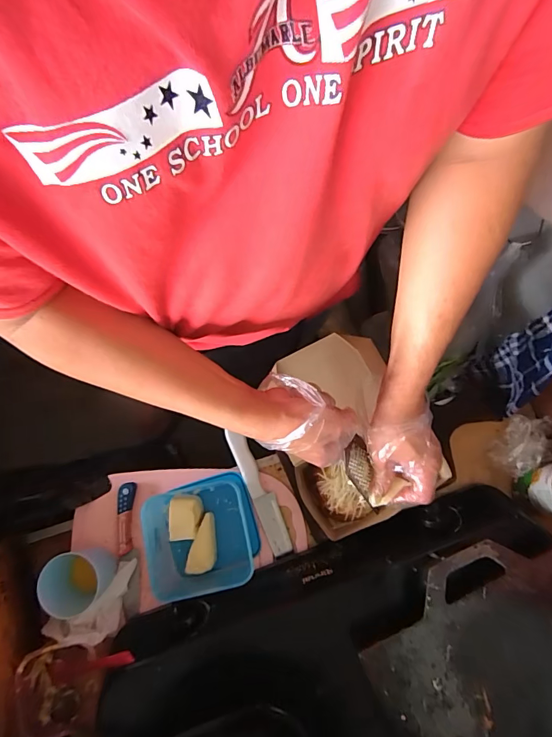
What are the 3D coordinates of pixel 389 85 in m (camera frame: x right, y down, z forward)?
(0.060, -0.149, 0.222)

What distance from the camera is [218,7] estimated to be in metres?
0.17

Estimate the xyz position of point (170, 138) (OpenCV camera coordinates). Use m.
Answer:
(-0.054, -0.116, 0.211)

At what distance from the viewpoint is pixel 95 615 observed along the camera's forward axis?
21.93 inches

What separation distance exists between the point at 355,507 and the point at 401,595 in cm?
12.0

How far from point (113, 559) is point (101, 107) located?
588mm

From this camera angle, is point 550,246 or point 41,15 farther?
point 550,246

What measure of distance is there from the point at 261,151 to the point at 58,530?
59.9 centimetres

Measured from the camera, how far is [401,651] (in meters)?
0.43

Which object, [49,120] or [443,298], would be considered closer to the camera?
[49,120]

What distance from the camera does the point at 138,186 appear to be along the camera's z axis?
22.3 centimetres

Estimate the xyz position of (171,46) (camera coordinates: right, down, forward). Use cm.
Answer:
(-4.3, -13.2, 17.2)

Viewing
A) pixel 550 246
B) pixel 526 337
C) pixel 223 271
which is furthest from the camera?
pixel 550 246

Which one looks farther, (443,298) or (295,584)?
(295,584)

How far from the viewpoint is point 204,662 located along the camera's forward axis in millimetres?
529

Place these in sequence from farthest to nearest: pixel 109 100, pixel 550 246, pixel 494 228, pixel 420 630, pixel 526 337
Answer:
pixel 550 246 > pixel 526 337 > pixel 420 630 > pixel 494 228 > pixel 109 100

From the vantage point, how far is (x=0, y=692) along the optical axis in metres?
0.48

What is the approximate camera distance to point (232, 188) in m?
0.26

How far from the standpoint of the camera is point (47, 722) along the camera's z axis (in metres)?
0.52

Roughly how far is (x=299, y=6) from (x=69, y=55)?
0.10 meters

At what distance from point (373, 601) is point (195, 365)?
1.302 ft

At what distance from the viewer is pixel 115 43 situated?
0.17 m

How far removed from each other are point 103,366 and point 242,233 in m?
0.17
